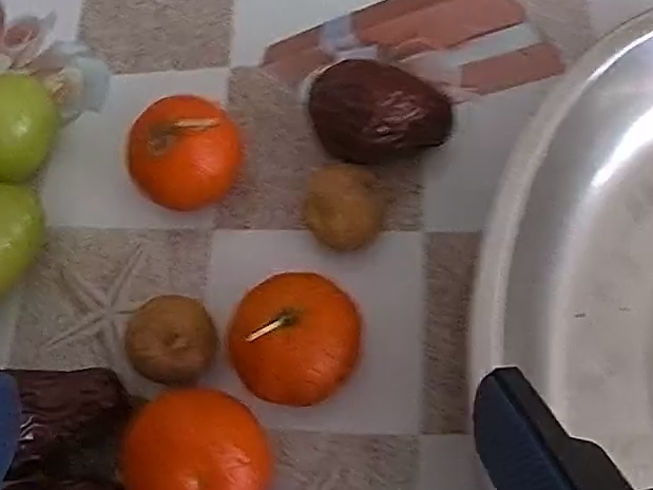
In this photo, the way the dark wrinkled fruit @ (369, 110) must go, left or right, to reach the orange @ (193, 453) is left.
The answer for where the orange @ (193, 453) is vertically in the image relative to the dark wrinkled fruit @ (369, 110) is down.
